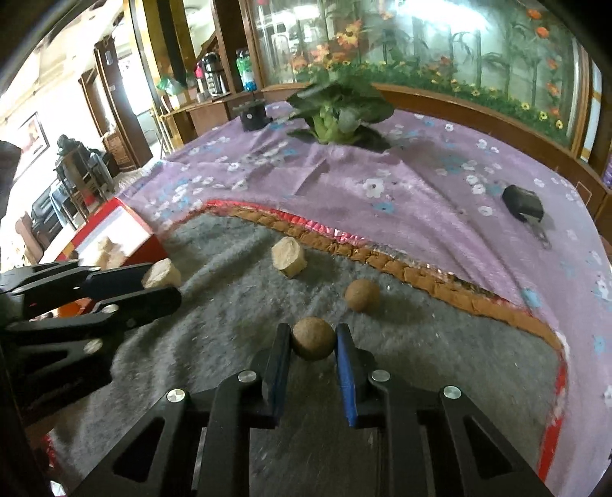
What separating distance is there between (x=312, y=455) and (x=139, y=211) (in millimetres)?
382

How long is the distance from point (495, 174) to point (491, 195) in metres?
0.081

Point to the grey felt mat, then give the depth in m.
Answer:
(230, 325), 0.152 m

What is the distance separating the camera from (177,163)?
380 mm

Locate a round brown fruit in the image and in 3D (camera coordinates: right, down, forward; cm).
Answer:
[313,337], at (0.2, 3.0, 10.7)

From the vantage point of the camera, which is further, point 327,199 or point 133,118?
point 133,118

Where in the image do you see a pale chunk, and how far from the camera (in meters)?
[163,273], 0.123 meters

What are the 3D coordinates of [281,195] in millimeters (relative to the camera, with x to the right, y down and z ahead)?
(-28, -81, 237)

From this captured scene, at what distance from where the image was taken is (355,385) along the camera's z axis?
0.238ft

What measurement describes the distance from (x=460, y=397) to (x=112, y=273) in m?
0.186

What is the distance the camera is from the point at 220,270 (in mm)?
177

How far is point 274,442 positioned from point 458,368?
11.5 cm

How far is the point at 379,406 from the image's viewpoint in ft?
0.218

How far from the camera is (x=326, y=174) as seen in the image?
255mm

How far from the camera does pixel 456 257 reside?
0.542 ft

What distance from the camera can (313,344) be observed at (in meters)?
0.106

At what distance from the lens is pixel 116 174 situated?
9.247ft

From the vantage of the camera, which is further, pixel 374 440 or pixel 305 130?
pixel 305 130

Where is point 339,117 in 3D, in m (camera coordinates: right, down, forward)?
(0.040, -0.199, 0.255)

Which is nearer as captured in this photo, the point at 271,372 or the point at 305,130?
the point at 271,372
